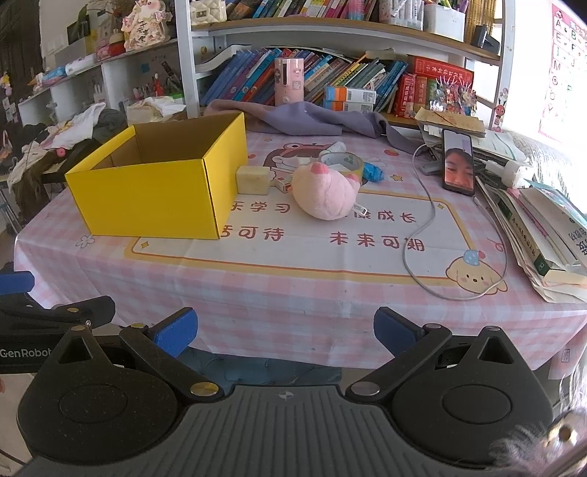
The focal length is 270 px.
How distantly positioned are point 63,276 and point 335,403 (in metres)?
0.549

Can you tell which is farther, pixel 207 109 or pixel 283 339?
pixel 207 109

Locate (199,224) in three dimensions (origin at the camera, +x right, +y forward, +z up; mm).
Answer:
(-111, 344, 27)

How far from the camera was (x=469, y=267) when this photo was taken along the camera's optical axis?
314 mm

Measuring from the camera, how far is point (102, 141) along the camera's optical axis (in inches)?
28.15

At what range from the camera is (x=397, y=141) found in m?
0.624

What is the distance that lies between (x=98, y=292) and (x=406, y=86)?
92.8 cm

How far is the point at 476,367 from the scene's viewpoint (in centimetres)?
5.5

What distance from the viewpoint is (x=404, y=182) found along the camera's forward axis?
48.5 centimetres

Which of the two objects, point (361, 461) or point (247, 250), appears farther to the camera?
point (247, 250)

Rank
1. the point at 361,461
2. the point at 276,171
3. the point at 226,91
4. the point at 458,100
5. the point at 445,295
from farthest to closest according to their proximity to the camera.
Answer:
the point at 226,91, the point at 458,100, the point at 276,171, the point at 445,295, the point at 361,461

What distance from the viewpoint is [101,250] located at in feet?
1.142

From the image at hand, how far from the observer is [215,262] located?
13.03 inches

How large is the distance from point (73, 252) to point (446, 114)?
2.872ft

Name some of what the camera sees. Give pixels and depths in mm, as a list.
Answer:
- phone (457, 162): 472 mm
- open yellow box (157, 200): 320 mm
- pale block (252, 179): 426 mm
- pink plush toy (325, 192): 342 mm
- tape roll (343, 161): 487 mm
- table (294, 292): 296 mm

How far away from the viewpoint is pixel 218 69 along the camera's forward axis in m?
0.751

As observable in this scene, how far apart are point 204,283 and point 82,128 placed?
0.809m

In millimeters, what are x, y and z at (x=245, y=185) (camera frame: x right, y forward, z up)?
(-65, 436, 96)
